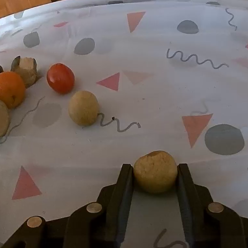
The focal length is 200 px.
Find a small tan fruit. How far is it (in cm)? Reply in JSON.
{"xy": [155, 171], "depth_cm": 10.7}
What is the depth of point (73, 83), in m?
0.181
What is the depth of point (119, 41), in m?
0.237
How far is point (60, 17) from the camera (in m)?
0.314
